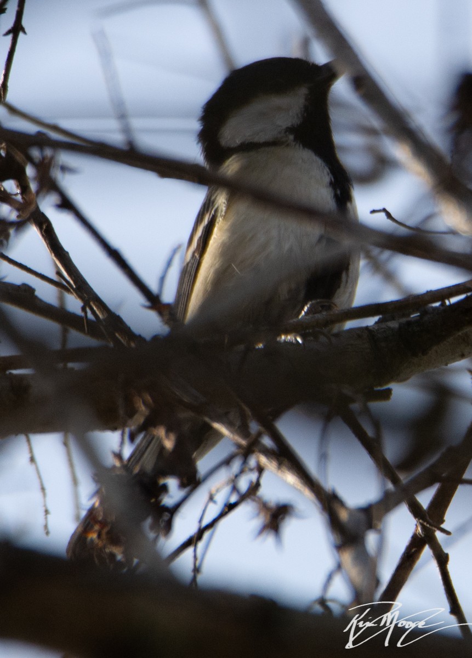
Let me know whether the bird @ [248, 250] exceeds 2 cm in width.
Yes
how long is the bird @ [248, 250] actually, not in the image
Give it in centimetres. No need to be exact.
13 cm
